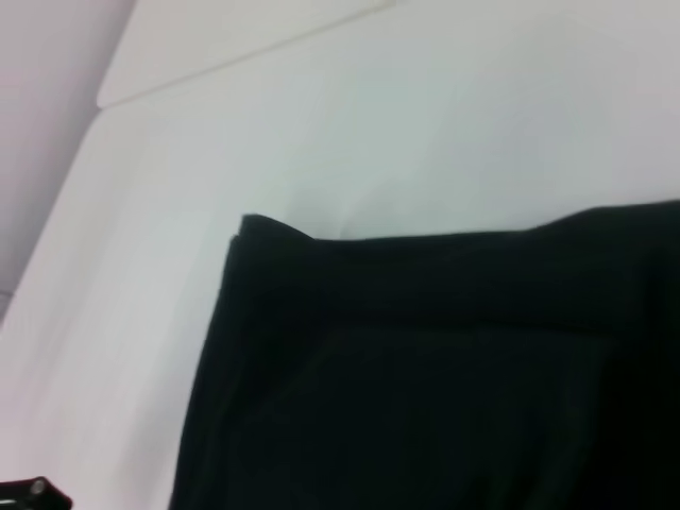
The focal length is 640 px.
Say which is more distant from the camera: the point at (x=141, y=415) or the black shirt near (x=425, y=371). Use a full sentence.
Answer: Of the point at (x=141, y=415) and the black shirt near (x=425, y=371), the camera is farther from the point at (x=141, y=415).
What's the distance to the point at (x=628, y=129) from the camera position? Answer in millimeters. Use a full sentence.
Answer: The point at (x=628, y=129) lies at roughly 255 mm from the camera.
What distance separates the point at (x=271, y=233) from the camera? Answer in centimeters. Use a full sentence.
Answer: The point at (x=271, y=233) appears at a camera distance of 33.2 cm.
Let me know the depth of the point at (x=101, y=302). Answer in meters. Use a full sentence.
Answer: Measured from the camera, the point at (x=101, y=302) is 0.512 m away.
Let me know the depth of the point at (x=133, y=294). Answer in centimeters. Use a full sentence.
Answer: The estimated depth of the point at (x=133, y=294) from the camera is 48.0 cm.
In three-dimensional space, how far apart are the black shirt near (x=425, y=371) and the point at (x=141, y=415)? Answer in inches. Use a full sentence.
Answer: The distance separating the black shirt near (x=425, y=371) and the point at (x=141, y=415) is roughly 8.7 in.
